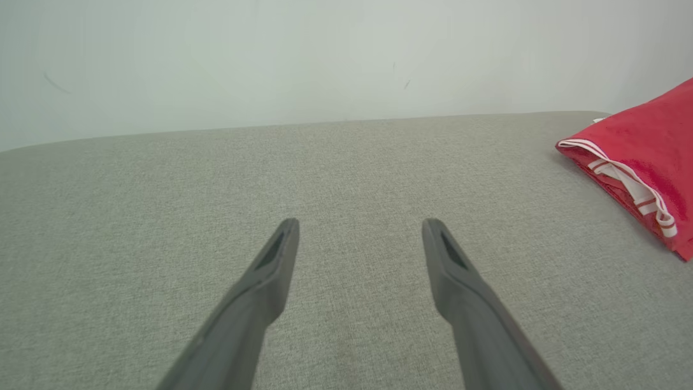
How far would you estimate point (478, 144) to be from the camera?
0.387 metres

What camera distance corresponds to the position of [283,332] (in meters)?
0.187

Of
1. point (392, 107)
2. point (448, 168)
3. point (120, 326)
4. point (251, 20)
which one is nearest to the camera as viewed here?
point (120, 326)

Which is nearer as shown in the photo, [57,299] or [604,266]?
[57,299]

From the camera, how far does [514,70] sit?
644 millimetres

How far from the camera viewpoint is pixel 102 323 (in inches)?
7.29

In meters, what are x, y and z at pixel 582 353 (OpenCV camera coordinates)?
(0.155, 0.105, 0.193)

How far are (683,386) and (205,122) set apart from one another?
0.649 m

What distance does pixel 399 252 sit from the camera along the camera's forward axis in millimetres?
237

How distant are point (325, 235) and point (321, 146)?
14.4 centimetres

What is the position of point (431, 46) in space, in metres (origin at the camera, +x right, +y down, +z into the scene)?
(0.158, -0.276, 0.570)

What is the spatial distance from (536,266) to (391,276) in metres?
0.119

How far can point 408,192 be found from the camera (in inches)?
11.58

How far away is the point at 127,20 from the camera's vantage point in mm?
436

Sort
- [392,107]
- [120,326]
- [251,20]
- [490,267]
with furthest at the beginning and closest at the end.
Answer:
1. [392,107]
2. [251,20]
3. [490,267]
4. [120,326]

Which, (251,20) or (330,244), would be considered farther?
(251,20)

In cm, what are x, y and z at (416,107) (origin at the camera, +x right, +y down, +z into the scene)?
(14.5, -18.2, 64.0)

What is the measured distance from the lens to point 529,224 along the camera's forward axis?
0.271 m

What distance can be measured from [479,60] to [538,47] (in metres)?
0.142

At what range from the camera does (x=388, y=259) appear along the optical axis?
0.231 metres

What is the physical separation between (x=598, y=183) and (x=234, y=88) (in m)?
0.538

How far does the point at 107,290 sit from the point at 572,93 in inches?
36.96

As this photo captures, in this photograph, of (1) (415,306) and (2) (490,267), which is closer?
(1) (415,306)
